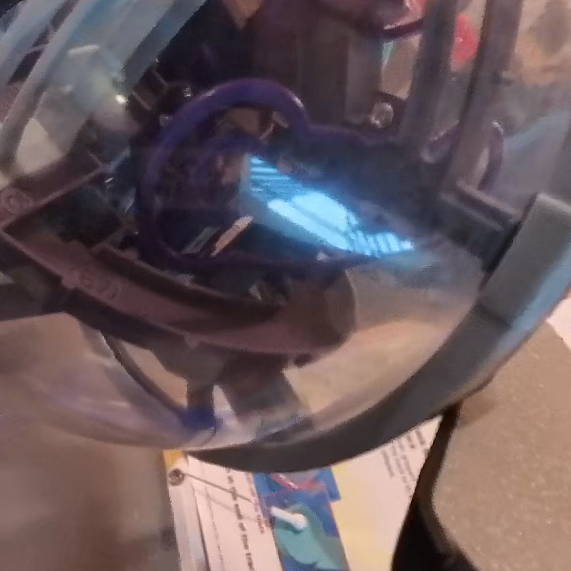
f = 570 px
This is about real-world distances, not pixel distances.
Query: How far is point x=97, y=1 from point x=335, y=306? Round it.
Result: My estimate is 5 cm.
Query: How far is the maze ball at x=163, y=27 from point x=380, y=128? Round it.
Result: My estimate is 3 cm.
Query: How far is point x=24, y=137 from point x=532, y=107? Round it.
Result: My estimate is 6 cm.
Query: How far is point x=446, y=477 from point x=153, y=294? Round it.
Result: My estimate is 5 cm.
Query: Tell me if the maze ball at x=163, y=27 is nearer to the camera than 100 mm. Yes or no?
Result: Yes.
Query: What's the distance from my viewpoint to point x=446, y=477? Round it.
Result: Maybe 8 cm.
